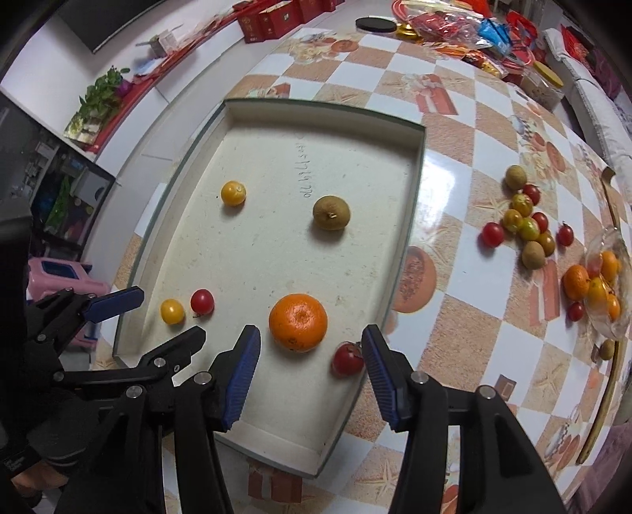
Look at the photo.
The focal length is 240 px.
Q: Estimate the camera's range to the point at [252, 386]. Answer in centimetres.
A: Somewhere near 17.8 centimetres.
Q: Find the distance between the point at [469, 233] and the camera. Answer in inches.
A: The point at [469, 233] sits about 7.0 inches away.
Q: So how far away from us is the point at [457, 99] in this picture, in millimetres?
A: That's 211 millimetres.
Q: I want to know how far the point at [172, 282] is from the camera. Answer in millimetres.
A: It's roughly 208 millimetres from the lens.
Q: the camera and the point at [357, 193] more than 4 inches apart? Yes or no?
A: yes
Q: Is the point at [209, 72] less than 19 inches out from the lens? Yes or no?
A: no
